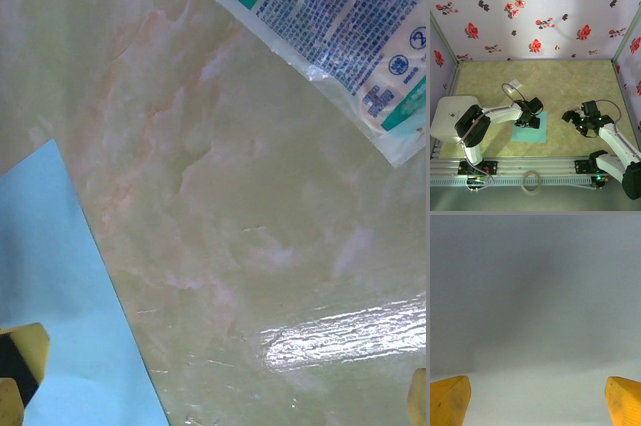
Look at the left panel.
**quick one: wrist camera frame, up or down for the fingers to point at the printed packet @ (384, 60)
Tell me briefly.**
Head up to aim at the printed packet @ (384, 60).

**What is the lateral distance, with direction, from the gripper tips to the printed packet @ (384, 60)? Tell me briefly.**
Just about 0.050 m right.

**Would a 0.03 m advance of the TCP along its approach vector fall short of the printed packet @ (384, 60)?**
Yes

